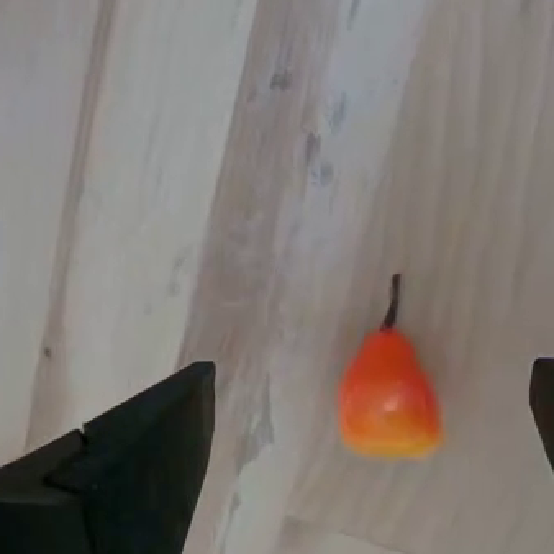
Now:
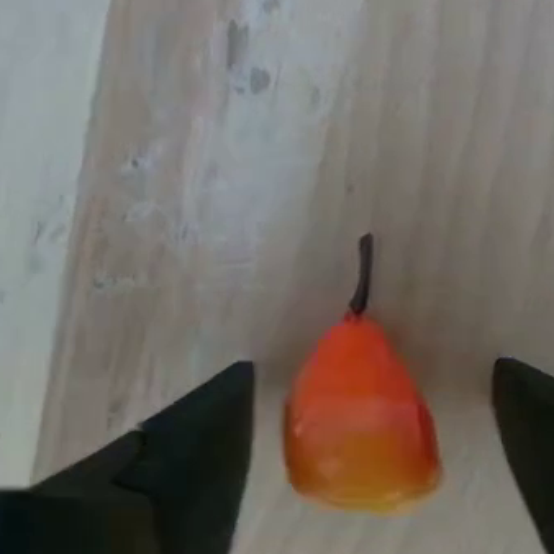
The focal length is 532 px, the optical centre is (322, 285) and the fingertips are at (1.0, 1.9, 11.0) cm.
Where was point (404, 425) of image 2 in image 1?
[416, 401]
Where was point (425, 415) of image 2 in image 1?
[430, 395]
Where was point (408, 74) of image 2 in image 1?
[426, 169]
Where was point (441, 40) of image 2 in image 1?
[448, 148]
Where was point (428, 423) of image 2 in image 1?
[433, 401]
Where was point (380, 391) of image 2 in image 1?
[402, 378]
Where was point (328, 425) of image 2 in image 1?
[367, 398]
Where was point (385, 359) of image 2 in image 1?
[407, 357]
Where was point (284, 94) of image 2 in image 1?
[343, 180]
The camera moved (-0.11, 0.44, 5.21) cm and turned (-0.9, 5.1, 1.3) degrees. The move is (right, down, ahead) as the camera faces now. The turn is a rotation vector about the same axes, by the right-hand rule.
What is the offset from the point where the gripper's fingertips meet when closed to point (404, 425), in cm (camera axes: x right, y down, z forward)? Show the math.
Match in image 1: (416, 401)
Lens distortion: small
With the camera's turn undone = (416, 401) rotated by (0.9, -5.1, -1.3) degrees = (370, 389)
Parallax in y = 389 - 425 = -36 px
Pixels from centre = 389 - 285 = 104 px
Depth = (focal length * move down - pixels from centre * move ahead) / parallax = (532 * 0.44 - 104 * 5.21) / (-36) = (234.08 - 541.84) / (-36) = -307.76 / (-36) = 8.5 cm
Right of the camera = (x - centre x) * depth / focal length = (404 - 322) * 8.5 / 532 = 1.3 cm
Down from the camera = (y - centre y) * depth / focal length = (425 - 285) * 8.5 / 532 = 2.2 cm
Offset = (right, down, depth) - fingertips = (1.3, 2.2, 8.5) - (1.0, 1.9, 11.0) = (0.3, 0.3, -2.5) cm
Between the fingers? yes
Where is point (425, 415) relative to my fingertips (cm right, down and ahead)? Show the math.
Match in image 1: (430, 395)
Lens distortion: small
With the camera's turn undone = (430, 395) rotated by (0.9, -5.1, -1.3) degrees = (384, 383)
Parallax in x = 384 - 425 = -41 px
Pixels from centre = 384 - 322 = 62 px
Depth = (focal length * move right - pixels from centre * move ahead) / parallax = (532 * (-0.11) - 62 * 5.21) / (-41) = (-58.52 - 323.02) / (-41) = -381.54 / (-41) = 9.3 cm
Right of the camera = (x - centre x) * depth / focal length = (425 - 322) * 9.3 / 532 = 1.8 cm
Down from the camera = (y - centre y) * depth / focal length = (415 - 285) * 9.3 / 532 = 2.3 cm
Offset = (right, down, depth) - fingertips = (1.8, 2.3, 9.3) - (1.0, 1.9, 11.0) = (0.8, 0.4, -1.7) cm
Between the fingers? yes
